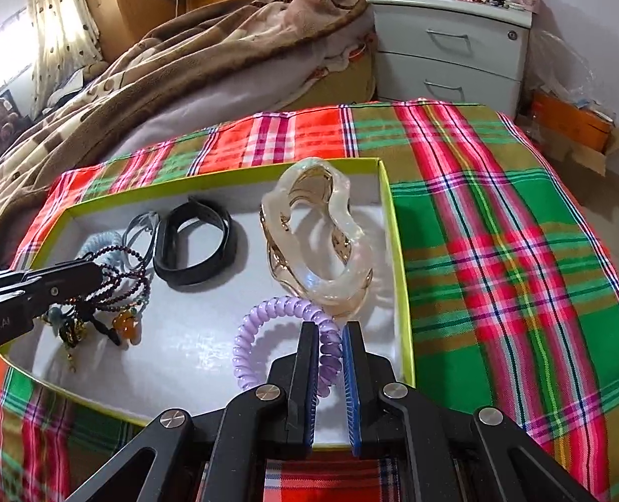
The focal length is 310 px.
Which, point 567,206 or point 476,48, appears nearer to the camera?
point 567,206

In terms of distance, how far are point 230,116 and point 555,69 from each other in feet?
3.033

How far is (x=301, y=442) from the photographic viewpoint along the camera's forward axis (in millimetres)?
60

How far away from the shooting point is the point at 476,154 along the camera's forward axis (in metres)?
0.207

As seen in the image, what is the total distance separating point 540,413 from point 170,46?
54.26 inches

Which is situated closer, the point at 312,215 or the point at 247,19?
the point at 312,215

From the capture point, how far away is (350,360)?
0.090 metres

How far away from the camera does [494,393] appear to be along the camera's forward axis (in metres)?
0.110

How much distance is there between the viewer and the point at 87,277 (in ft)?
0.508

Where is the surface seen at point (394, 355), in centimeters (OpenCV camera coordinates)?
(3.8, 4.7, 13.0)

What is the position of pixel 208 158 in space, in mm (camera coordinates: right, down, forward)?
(-91, -83, 259)

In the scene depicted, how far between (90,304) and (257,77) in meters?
0.515

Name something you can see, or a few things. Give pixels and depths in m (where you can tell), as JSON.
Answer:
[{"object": "plaid cloth", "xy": [505, 244], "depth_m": 0.156}, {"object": "purple coil hair tie", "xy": [275, 314]}]

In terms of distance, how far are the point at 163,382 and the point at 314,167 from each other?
0.144m

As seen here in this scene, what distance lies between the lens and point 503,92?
0.550m

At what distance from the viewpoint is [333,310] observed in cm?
14.1

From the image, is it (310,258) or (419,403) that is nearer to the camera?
(419,403)

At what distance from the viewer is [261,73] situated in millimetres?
522
